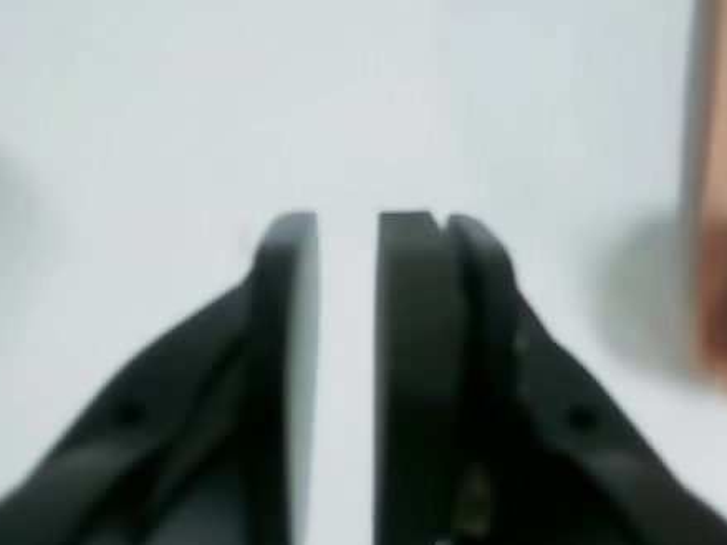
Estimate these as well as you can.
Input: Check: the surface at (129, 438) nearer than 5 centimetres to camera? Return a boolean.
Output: false
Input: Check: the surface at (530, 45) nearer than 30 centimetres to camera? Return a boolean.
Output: true
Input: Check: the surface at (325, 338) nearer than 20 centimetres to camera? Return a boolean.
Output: true
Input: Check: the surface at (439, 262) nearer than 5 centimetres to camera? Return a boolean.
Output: false
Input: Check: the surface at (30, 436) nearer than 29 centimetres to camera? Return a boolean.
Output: true
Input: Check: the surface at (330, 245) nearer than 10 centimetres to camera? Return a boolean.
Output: false
